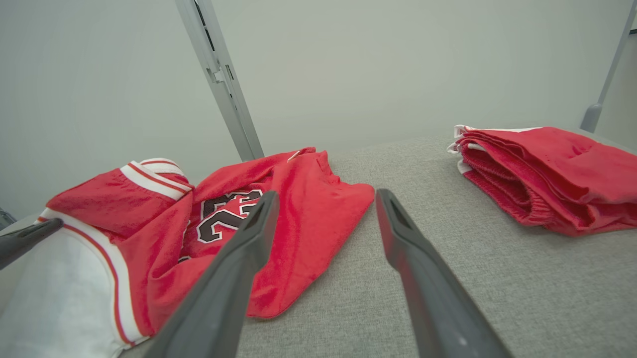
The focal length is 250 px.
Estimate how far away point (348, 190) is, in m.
0.262
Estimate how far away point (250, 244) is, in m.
0.079
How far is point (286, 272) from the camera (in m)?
0.191
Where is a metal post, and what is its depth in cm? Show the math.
Location: (224, 84)
Opposite edges: (208, 82), (235, 72)
Size in pixels = √((235 − 208)² + (82 − 72)²) = 29 px
True size ≈ 7.5 cm
Depth = focal length × true size / size in pixels = 250 × 7.5 / 29 = 64.7 cm
